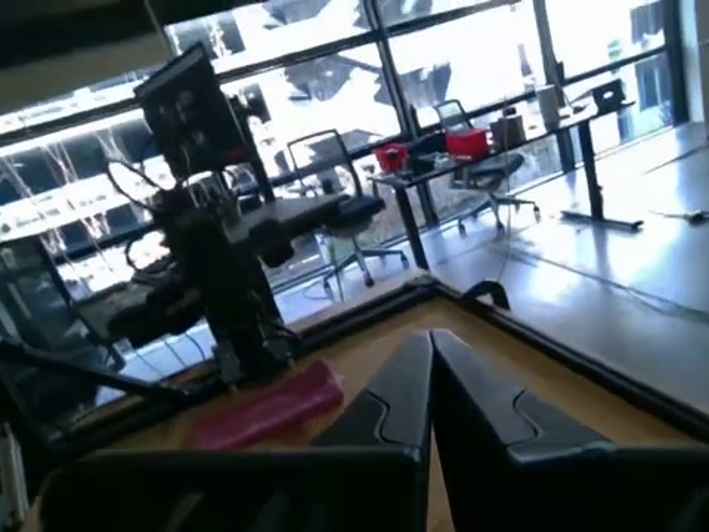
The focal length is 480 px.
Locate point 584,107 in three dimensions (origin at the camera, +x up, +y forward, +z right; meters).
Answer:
(1.076, 3.147, 1.557)

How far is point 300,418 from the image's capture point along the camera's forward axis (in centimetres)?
70.6

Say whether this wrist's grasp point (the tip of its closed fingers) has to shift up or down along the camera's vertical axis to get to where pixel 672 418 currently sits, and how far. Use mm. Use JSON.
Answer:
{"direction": "down", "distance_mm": 138}

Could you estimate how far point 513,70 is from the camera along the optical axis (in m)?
4.30

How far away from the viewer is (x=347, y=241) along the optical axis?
3937 mm

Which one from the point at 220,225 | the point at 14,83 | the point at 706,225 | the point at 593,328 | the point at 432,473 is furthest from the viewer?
the point at 14,83

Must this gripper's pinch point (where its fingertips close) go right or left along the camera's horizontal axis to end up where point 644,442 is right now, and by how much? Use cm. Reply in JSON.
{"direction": "right", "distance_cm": 27.6}

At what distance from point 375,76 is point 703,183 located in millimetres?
2714

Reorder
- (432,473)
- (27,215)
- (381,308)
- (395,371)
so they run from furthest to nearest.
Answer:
(27,215)
(381,308)
(432,473)
(395,371)

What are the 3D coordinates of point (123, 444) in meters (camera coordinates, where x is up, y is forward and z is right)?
(-0.293, 0.812, -0.379)

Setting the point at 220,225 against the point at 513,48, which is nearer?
the point at 220,225

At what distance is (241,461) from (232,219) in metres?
0.64

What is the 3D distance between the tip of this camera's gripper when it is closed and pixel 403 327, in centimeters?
78.1

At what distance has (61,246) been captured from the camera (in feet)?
11.63

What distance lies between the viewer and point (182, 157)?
5.144ft

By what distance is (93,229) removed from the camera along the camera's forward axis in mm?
3585

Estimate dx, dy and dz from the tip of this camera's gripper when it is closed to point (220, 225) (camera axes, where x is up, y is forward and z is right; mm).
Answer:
(72, 534, -191)

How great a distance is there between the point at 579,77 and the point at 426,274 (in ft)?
14.56

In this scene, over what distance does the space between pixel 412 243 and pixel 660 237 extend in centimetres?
164.0

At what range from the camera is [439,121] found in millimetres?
3947

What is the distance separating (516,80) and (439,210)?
138.6cm

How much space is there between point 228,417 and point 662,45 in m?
5.75

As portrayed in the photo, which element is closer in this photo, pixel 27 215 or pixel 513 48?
pixel 27 215

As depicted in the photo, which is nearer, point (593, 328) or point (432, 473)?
point (432, 473)

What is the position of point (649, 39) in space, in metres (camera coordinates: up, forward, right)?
(2.302, 4.651, 2.988)

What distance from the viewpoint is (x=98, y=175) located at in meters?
3.53

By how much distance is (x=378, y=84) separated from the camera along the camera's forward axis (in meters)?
4.00
